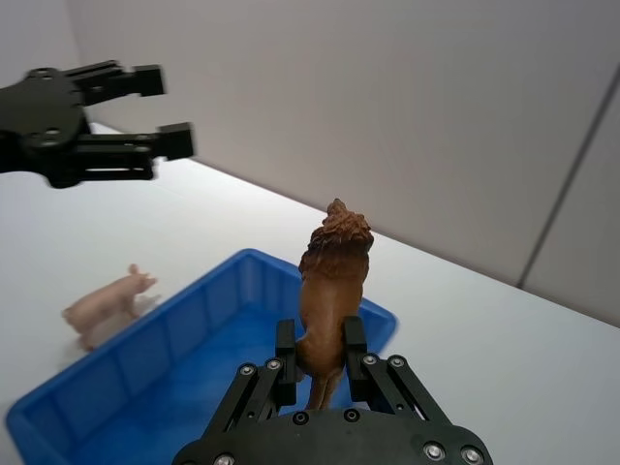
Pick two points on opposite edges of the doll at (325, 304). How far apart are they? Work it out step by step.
True span ~ 2.5 cm
Edges: (301, 298), (356, 312)
Apparent span = sqrt((356 - 301)**2 + (312 - 298)**2) = 57 px
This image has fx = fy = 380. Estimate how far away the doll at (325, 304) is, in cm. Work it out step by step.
Distance = focal length * true span / apparent span = 380 * 2.5 / 57 = 16.7 cm
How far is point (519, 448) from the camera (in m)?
0.320
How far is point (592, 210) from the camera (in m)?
0.407
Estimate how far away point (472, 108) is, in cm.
43.5
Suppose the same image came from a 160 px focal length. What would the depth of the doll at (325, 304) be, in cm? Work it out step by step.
Distance = focal length * true span / apparent span = 160 * 2.5 / 57 = 7.0 cm
